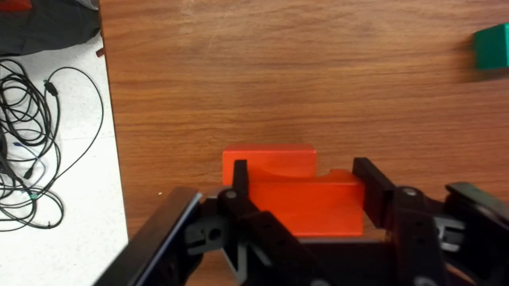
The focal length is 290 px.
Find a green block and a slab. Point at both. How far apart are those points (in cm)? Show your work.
Green block: pixel (492, 47), depth ≈ 21.1 cm
Slab: pixel (274, 161), depth ≈ 16.8 cm
Difference in the image plane ≈ 17.8 cm
Depth difference = 21.1 - 16.8 = 4.3 cm
Straight-line distance = sqrt(difference in the image plane^2 + depth difference^2) = sqrt(17.8^2 + 4.3^2) = 18.3 cm
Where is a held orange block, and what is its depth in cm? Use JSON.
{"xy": [305, 206], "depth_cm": 14.9}
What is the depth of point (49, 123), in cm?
106.9
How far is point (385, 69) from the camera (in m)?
0.238
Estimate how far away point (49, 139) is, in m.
1.081
